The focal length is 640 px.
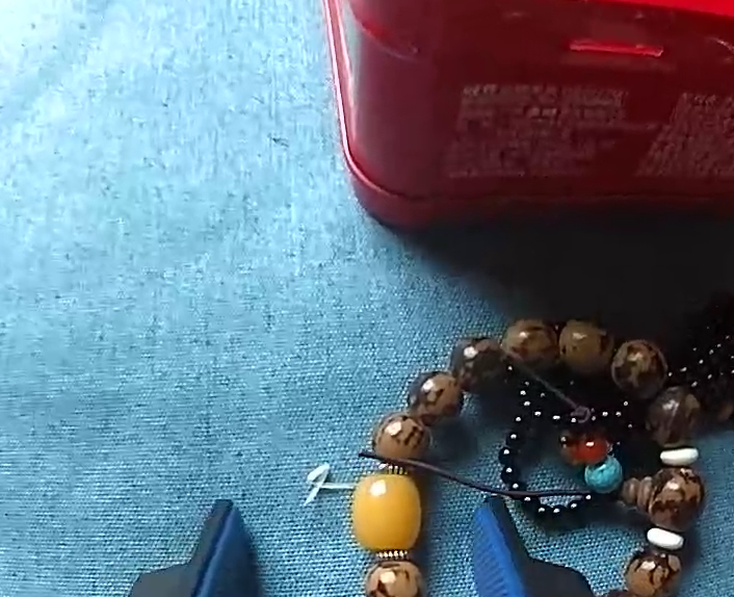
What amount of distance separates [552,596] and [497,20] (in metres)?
0.09

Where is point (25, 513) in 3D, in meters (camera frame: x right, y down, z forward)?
(-0.073, 0.045, 0.116)

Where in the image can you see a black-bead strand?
[539,464]

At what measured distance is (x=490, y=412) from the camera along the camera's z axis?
0.13 m

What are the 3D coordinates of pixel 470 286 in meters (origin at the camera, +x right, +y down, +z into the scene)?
(0.023, -0.003, 0.140)

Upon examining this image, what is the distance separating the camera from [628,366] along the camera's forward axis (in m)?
0.11

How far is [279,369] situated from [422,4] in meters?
0.08

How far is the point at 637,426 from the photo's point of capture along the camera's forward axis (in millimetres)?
117

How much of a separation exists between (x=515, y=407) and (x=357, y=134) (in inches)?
2.55

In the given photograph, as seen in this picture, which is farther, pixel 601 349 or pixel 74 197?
pixel 74 197

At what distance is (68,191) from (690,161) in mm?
148

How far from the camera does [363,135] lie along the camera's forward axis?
12.5 cm

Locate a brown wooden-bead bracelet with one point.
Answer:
(566, 358)

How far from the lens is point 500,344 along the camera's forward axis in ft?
0.41

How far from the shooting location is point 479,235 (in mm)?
145

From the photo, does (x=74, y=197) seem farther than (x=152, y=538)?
Yes

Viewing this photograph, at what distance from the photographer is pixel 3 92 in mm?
162

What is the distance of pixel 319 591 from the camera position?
113 mm
